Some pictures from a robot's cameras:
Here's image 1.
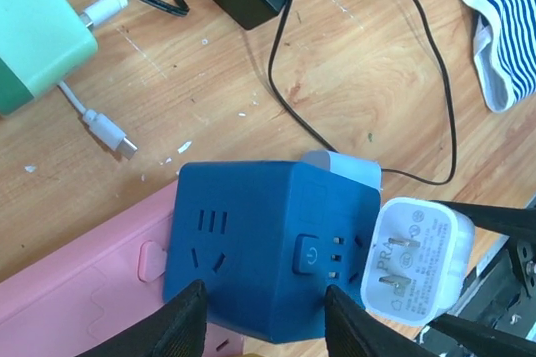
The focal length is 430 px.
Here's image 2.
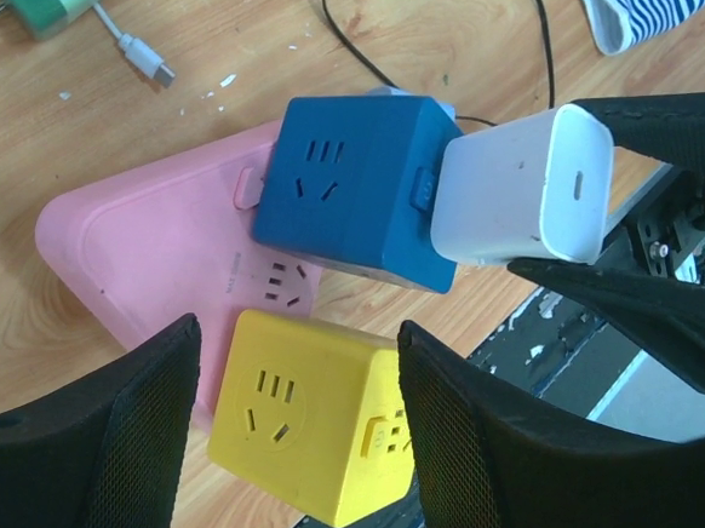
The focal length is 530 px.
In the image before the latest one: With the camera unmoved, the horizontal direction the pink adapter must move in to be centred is right.
